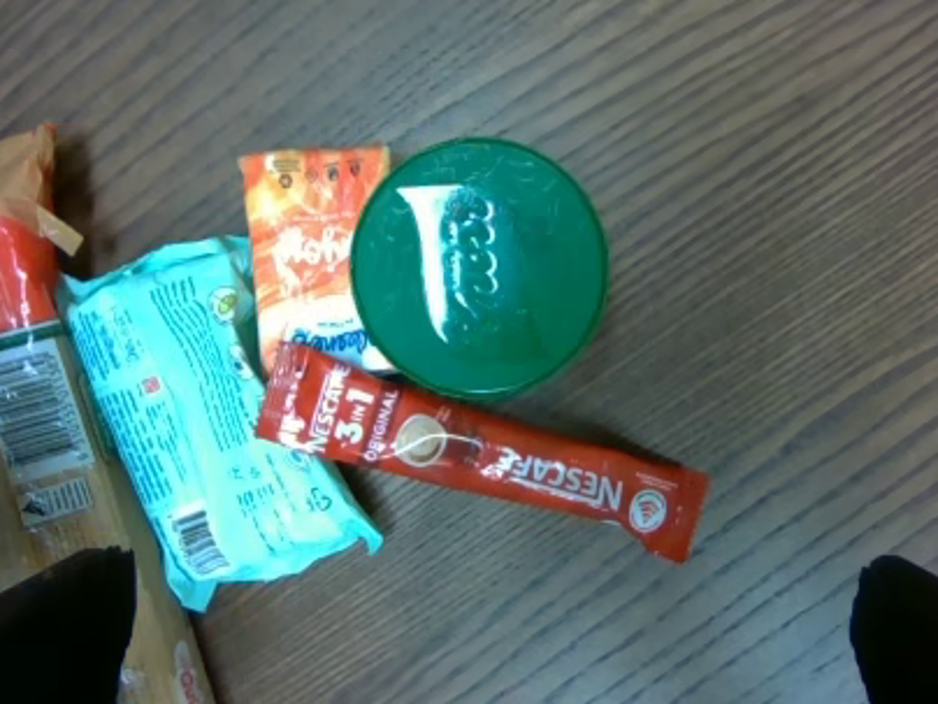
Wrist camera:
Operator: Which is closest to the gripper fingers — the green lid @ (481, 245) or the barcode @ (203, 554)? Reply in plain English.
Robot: The answer is the green lid.
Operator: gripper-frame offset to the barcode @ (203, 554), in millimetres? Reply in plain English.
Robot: Measured from the fingertips in the tool frame, the barcode @ (203, 554) lies 104 mm left, 115 mm down and 133 mm forward.
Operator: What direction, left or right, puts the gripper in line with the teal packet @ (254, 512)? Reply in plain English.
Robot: Should be left.
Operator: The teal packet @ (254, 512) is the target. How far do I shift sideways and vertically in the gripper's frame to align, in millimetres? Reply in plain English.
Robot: Move the gripper 85 mm left and 99 mm down.
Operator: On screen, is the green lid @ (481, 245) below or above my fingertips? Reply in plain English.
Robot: In the picture, the green lid @ (481, 245) is above the fingertips.
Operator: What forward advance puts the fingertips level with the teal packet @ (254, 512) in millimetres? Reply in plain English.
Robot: 136 mm more.
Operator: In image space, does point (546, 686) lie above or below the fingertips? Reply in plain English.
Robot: In the shot, point (546, 686) is below the fingertips.
